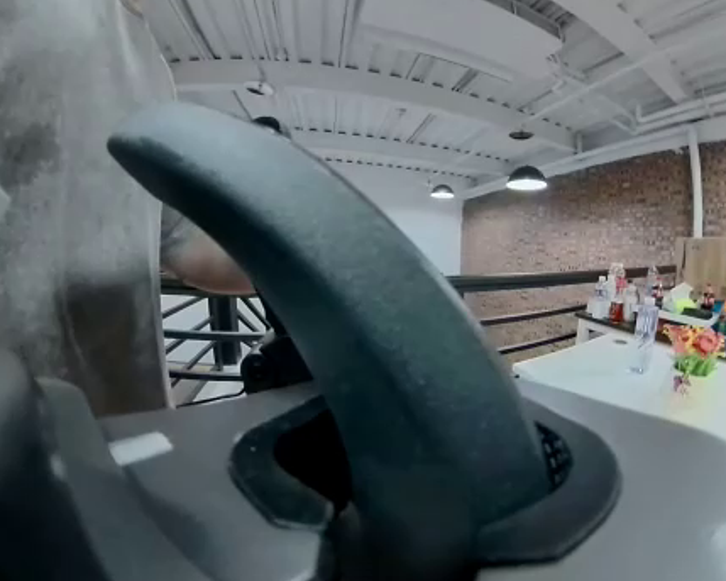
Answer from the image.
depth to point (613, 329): 0.9 m.
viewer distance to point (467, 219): 6.0 m.
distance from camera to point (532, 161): 3.8 m.
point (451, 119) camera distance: 3.0 m.
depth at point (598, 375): 0.5 m.
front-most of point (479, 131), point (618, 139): Point (618, 139).
